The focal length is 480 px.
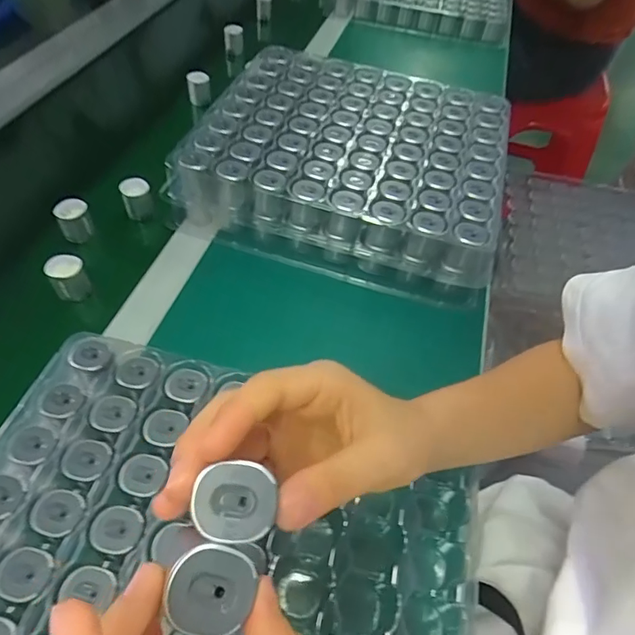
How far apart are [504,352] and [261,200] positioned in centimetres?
55.8

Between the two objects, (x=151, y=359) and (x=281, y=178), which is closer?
(x=151, y=359)

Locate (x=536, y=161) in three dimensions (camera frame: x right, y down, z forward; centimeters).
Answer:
(78.9, -56.2, 171.2)

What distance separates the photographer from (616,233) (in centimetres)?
85.0

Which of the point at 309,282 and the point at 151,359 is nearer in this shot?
the point at 151,359

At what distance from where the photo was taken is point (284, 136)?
1.709 feet

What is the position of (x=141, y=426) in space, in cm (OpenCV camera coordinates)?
(-12.5, 7.7, 33.8)

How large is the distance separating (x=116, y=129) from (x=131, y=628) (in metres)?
1.739

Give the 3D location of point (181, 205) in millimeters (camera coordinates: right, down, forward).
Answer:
(-145, -119, 505)

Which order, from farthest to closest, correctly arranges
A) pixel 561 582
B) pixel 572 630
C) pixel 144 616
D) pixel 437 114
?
pixel 437 114, pixel 561 582, pixel 572 630, pixel 144 616

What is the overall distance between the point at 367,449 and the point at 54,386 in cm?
26.3

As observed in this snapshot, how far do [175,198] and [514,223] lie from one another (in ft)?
1.860

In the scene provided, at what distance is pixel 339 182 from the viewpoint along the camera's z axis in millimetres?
466

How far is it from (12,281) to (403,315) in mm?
1098

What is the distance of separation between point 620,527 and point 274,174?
400 millimetres

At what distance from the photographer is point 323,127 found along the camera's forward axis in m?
0.531

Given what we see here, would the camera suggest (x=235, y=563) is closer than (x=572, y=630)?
Yes

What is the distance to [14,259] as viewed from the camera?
3.978 feet

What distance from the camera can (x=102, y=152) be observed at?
1.679m

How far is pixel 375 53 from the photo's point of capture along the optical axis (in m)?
1.031

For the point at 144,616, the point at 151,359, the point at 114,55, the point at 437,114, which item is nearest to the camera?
the point at 144,616

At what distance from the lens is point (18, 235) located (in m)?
1.208

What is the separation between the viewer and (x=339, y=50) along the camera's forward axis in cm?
104.7
